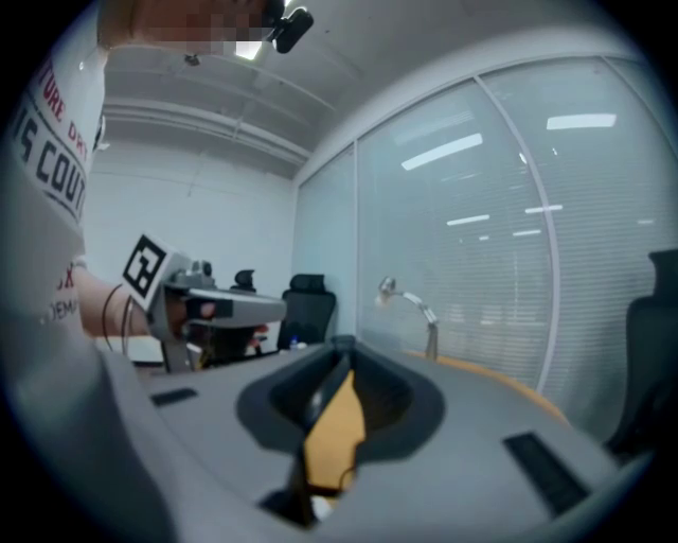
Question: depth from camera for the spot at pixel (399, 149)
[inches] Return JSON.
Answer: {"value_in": 36.7}

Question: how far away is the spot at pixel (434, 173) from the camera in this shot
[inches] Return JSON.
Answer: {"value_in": 29.8}

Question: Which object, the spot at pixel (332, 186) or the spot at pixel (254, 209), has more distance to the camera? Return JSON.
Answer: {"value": "spot at pixel (254, 209)"}

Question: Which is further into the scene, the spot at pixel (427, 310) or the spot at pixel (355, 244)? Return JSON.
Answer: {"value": "spot at pixel (355, 244)"}

